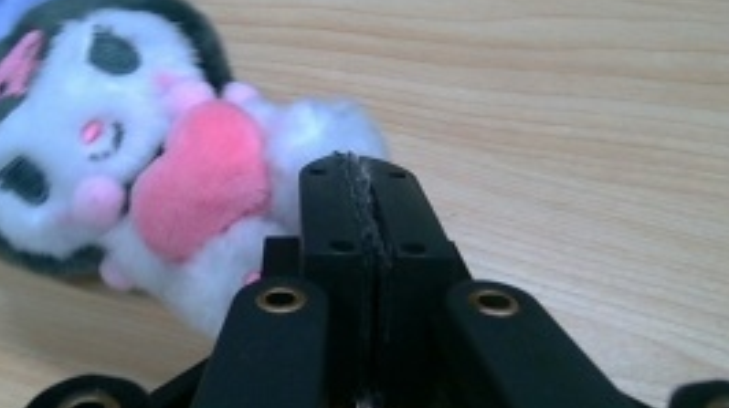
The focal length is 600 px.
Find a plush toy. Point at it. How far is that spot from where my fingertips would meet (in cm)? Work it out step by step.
Where the fingertips would meet: at (350, 220), depth ≈ 11.2 cm
Plush toy: at (105, 162), depth ≈ 12.0 cm
Ahead = object depth - fingertip depth = 12.0 - 11.2 = 0.8 cm
Right of the fingertips ≈ -4.9 cm
Down from the fingertips ≈ -1.1 cm
Total distance = √(ahead² + right² + down²) = √(0.8² + (-4.9)² + (-1.1)²) = 5.1 cm
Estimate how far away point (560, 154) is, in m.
0.174
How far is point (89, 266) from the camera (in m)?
0.133
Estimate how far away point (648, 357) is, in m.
0.139
